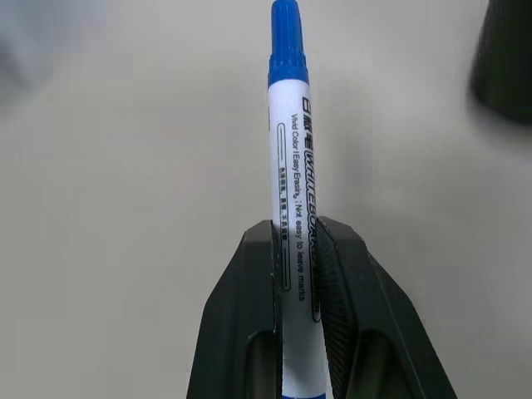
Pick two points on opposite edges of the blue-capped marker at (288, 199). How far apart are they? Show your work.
True size ≈ 1.2 cm
Endpoints: (271, 201), (315, 198)
Apparent size = sqrt((315 - 271)^2 + (201 - 198)^2) = 44 px
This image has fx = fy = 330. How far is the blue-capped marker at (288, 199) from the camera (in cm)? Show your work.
Distance = focal length * true size / apparent size = 330 * 1.2 / 44 = 9.0 cm
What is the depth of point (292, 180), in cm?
9.0
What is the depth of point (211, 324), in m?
0.062
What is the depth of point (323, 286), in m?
0.079
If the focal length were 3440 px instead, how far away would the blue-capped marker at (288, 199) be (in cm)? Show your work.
Distance = focal length * true size / apparent size = 3440 * 1.2 / 44 = 93.8 cm
